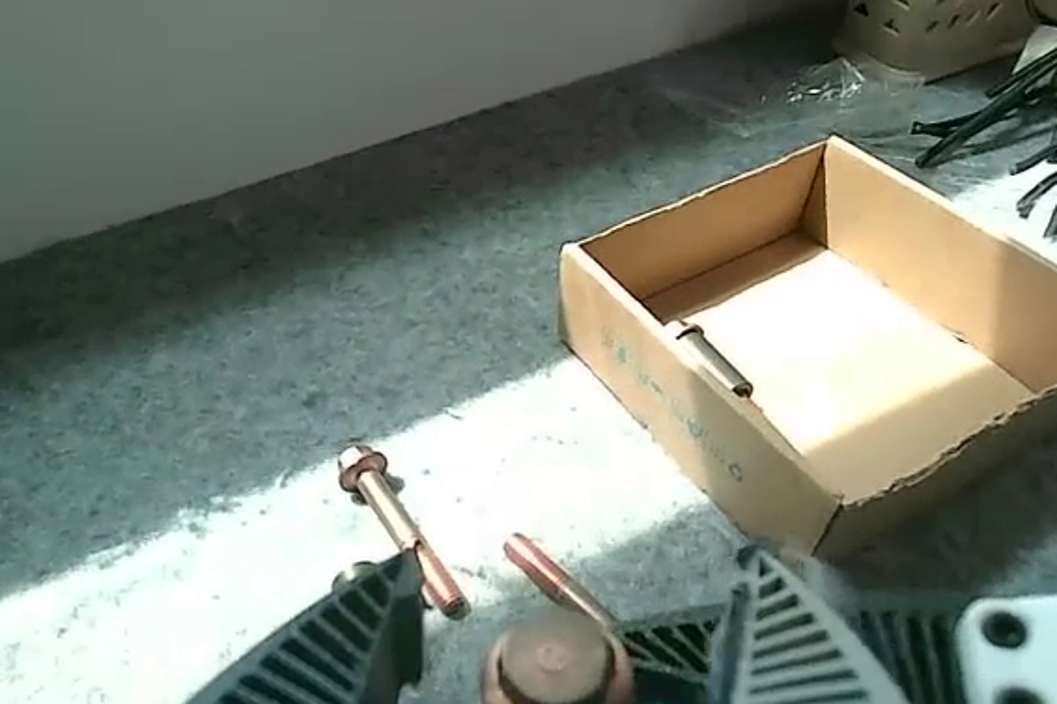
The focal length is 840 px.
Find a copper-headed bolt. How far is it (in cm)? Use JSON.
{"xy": [363, 465], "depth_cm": 31.6}
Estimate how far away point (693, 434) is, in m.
0.31
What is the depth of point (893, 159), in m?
0.46
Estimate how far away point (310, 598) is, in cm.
29.8
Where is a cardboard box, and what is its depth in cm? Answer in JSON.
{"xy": [897, 338], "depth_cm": 36.6}
